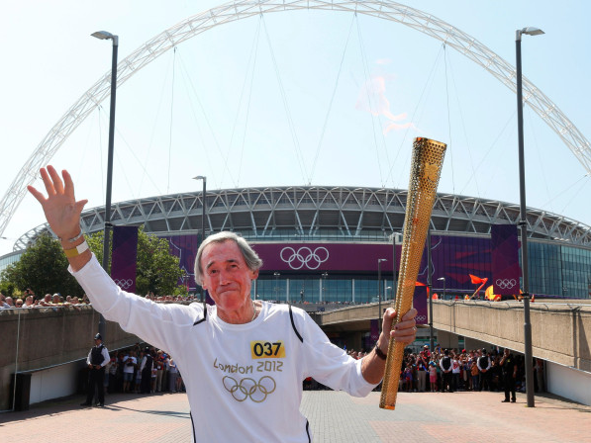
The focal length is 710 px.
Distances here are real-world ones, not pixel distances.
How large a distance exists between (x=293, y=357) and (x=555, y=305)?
1834 centimetres

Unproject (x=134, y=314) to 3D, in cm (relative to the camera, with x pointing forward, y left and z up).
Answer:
(365, 83, -48)

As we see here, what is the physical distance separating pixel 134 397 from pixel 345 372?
20.2m

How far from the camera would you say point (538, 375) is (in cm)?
2396

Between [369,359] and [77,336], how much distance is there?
750 inches

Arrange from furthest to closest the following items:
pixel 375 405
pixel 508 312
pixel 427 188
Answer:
1. pixel 508 312
2. pixel 375 405
3. pixel 427 188

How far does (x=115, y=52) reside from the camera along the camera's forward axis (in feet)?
73.5

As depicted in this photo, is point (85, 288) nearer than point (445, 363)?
Yes

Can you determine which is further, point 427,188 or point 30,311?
point 30,311

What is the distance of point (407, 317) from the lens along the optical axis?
3471 millimetres

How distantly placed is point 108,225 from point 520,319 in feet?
46.0

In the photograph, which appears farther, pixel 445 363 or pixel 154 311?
pixel 445 363

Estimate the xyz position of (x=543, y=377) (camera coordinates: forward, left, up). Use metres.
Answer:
(23.76, -8.31, -5.21)

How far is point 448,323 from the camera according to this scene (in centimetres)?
4054

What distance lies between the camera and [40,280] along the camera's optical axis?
49.4m

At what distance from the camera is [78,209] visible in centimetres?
355

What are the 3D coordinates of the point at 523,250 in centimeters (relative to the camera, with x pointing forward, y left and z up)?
(2110, -676, -87)

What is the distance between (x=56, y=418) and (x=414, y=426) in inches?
305

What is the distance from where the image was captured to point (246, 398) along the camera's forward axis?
3.43m

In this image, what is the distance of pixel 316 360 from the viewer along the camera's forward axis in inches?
145

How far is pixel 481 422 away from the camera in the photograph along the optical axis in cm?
1600

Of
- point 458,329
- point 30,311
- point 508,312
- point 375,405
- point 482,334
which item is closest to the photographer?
point 30,311

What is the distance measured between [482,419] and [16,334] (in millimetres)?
11131
